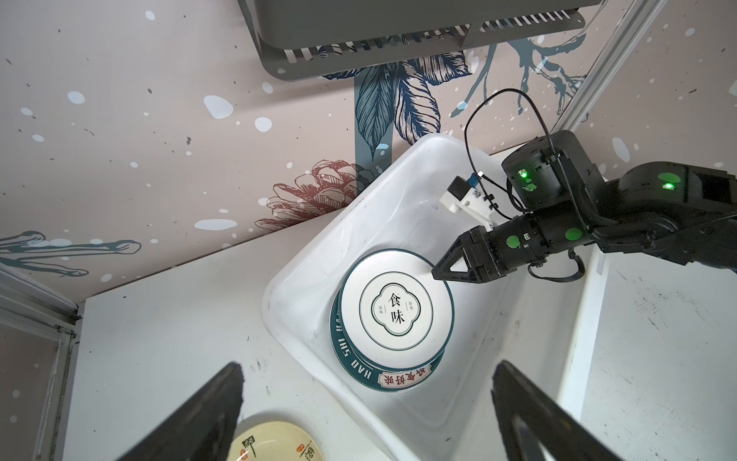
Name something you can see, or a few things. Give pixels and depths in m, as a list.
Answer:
- green lettered-rim plate [359, 367]: 0.362 m
- white emblem plate [394, 307]: 0.419 m

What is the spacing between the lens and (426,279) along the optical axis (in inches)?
17.52

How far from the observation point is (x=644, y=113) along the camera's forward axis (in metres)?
0.603

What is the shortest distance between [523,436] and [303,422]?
0.347 m

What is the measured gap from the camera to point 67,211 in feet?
1.130

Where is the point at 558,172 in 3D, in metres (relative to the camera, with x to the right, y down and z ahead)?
(0.202, -0.051, 0.273)

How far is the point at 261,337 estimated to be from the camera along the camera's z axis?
402 mm

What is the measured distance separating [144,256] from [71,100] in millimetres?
250

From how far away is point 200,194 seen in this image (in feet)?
1.372

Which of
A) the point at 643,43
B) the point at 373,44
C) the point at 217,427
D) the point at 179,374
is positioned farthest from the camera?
the point at 643,43

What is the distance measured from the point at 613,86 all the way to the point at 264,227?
88.8cm

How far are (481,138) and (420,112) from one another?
0.744 feet

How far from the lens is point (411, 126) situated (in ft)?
1.735

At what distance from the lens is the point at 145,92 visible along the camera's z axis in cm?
30.1

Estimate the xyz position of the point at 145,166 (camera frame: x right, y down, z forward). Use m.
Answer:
(-0.303, -0.075, 0.353)

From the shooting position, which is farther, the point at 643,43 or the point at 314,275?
the point at 643,43

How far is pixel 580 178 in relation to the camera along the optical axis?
10.43 inches

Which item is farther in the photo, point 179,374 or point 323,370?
point 179,374
